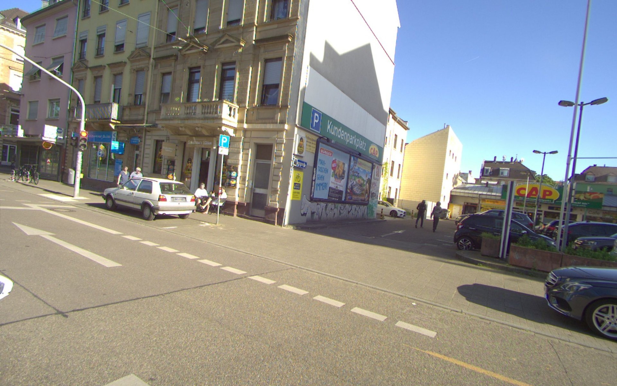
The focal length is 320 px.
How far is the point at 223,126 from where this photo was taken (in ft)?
45.8

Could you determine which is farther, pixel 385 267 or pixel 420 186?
pixel 420 186

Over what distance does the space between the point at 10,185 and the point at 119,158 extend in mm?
5423

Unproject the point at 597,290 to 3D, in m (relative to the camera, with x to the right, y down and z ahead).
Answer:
(4.72, 1.40, 5.20)

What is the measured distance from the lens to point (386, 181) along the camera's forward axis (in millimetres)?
38286

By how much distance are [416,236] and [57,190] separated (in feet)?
63.6

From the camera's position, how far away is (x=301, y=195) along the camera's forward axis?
14192 mm

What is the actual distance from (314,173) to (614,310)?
11.2 meters

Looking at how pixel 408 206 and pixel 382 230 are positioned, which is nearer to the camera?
pixel 382 230

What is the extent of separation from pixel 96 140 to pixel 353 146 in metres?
16.9

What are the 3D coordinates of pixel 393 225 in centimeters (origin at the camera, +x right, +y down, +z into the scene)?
(538, 148, 2049)

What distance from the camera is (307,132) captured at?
46.0ft

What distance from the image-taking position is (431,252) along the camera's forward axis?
11172 mm

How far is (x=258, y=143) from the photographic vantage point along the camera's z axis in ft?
46.6

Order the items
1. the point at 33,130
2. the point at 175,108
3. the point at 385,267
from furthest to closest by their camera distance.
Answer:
the point at 33,130, the point at 175,108, the point at 385,267

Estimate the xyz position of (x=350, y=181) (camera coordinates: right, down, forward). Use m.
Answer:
(2.38, -1.11, 18.46)

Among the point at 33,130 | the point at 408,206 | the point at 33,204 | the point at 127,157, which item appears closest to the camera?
the point at 33,204

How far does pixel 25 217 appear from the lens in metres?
8.78

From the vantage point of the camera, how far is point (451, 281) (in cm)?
751

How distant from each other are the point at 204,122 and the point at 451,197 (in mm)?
45213

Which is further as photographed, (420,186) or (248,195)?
(420,186)

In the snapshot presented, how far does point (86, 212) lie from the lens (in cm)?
1145

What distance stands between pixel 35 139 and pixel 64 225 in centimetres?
2010
